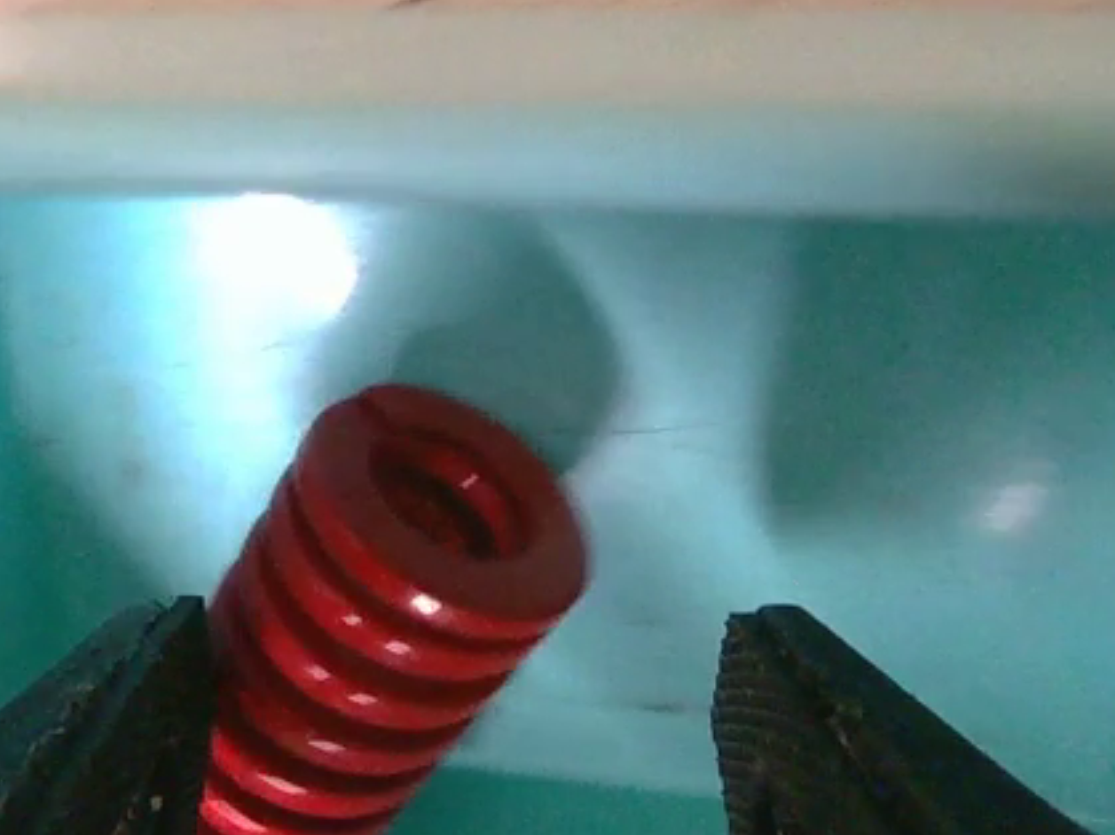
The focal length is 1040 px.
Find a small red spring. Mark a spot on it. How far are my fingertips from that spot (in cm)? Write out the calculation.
Where the fingertips would meet: pixel (477, 664), depth ≈ 9.5 cm
Small red spring: pixel (413, 554), depth ≈ 9.3 cm
Forward = object depth − fingertip depth = 9.3 − 9.5 = -0.2 cm
Right of the fingertips ≈ -0.6 cm
Down from the fingertips ≈ -1.1 cm
Total distance = √(forward² + right² + down²) = √((-0.2)² + (-0.6)² + (-1.1)²) = 1.3 cm
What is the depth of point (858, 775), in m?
0.065
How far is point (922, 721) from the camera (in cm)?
6.9
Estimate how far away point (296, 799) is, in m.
0.097
